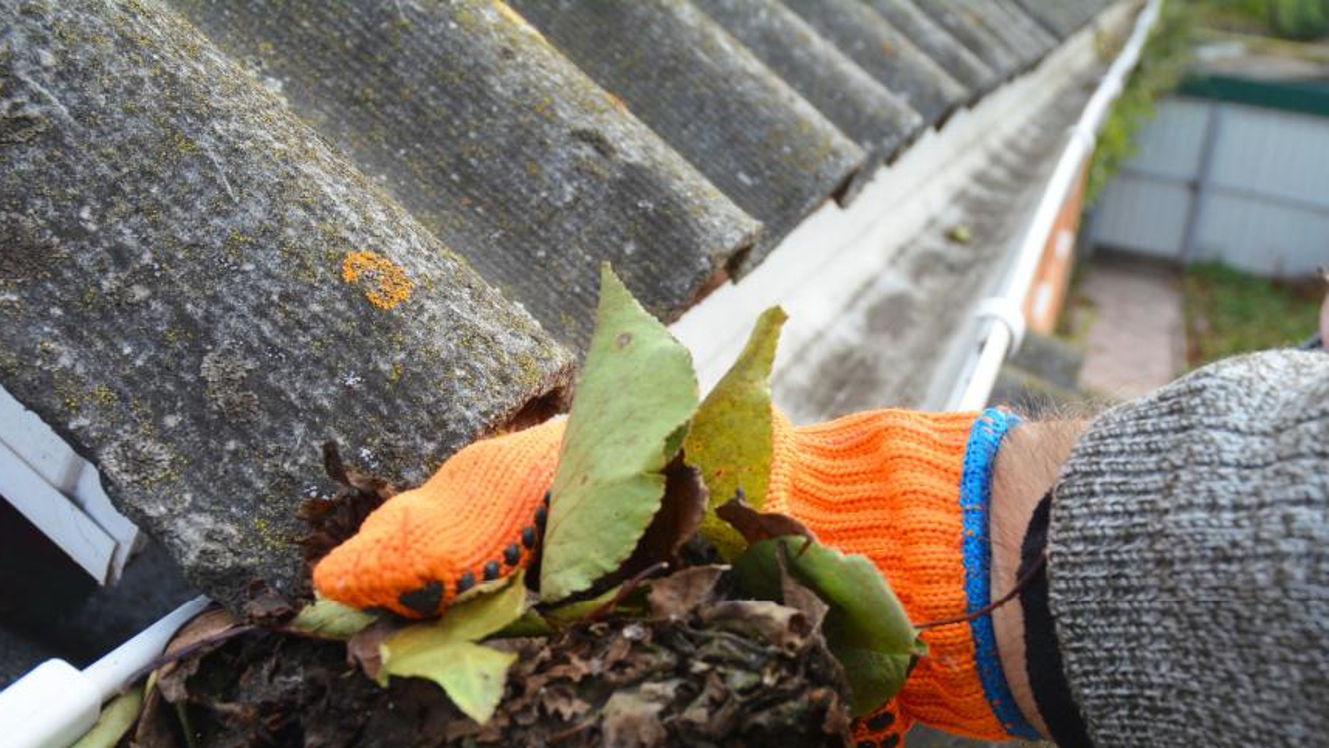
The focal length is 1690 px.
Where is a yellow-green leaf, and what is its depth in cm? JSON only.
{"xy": [615, 443], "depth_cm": 32.2}
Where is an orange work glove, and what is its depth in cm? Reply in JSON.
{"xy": [812, 480], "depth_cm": 38.2}
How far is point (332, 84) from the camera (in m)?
0.434
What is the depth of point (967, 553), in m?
0.364
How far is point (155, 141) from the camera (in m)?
0.351
